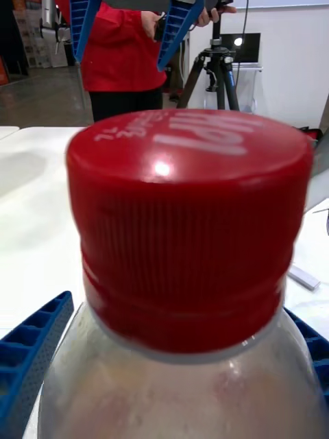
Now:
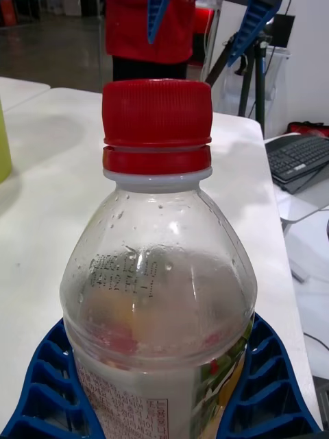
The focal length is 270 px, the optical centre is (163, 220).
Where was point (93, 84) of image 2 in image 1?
[81, 124]
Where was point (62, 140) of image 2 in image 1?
[21, 176]
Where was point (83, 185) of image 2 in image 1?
[36, 217]
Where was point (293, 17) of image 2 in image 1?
[258, 34]
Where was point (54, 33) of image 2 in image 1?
[43, 85]
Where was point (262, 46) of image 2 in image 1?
[226, 61]
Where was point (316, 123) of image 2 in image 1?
[301, 127]
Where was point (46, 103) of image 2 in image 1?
[13, 143]
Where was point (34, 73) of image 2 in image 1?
[25, 123]
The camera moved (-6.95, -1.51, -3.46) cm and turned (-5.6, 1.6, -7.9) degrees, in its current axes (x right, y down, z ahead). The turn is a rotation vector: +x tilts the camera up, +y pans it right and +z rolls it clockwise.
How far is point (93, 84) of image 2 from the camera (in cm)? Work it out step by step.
Match in image 1: (81, 124)
Lens distortion: small
Corrected for the turn = (81, 124) rotated by (5.6, -1.6, 7.9) degrees = (86, 81)
Shift in x = 86 - 93 = -7 px, too small to triangulate
Depth ≈ 306.7 cm
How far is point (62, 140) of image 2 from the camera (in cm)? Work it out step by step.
Match in image 1: (21, 176)
Lens distortion: small
Corrected for the turn = (21, 176) rotated by (5.6, -1.6, 7.9) degrees = (17, 127)
Shift in x = 17 - 62 = -45 px
Pixels from centre = 17 - 163 = -146 px
Depth = (focal length × move right - pixels from centre × move ahead) / shift = (270 × (-6.95) - (-146) × (-3.46)) / (-45) = (-1876.5 - 505.16) / (-45) = -2381.66 / (-45) = 52.9 cm
